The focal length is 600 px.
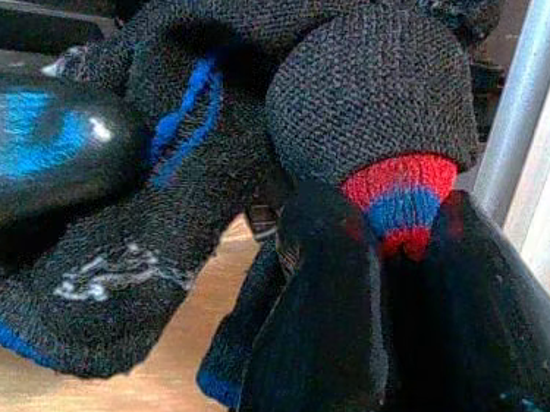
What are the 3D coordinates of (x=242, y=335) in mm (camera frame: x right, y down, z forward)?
(-6, 25, 118)

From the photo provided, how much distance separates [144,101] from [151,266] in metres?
0.031

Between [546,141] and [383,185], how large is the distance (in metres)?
0.254

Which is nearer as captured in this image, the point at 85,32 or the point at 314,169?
the point at 314,169

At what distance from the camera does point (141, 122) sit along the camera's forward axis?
0.346 ft

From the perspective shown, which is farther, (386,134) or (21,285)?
(21,285)

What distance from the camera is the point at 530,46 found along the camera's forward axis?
1.020 ft

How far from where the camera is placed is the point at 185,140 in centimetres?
11.1

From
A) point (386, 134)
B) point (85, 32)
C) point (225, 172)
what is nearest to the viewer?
point (386, 134)

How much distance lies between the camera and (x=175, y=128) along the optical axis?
111mm

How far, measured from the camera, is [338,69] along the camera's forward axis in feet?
0.303

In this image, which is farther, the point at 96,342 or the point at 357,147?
the point at 96,342

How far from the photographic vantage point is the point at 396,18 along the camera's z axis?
0.313 ft

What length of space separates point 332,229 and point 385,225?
11 millimetres

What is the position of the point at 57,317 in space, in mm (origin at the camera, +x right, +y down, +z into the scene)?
(-38, 20, 112)

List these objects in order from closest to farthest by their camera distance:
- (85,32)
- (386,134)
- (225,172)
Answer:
(386,134), (225,172), (85,32)

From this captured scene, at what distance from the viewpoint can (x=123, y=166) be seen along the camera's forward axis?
10.2cm

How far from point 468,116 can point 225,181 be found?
46mm

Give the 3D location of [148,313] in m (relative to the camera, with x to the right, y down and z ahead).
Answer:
(-0.022, 0.019, 0.111)

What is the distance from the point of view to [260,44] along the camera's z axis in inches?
4.04

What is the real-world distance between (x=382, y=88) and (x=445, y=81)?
0.014 metres

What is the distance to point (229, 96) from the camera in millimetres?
115

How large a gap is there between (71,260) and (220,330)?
33 millimetres
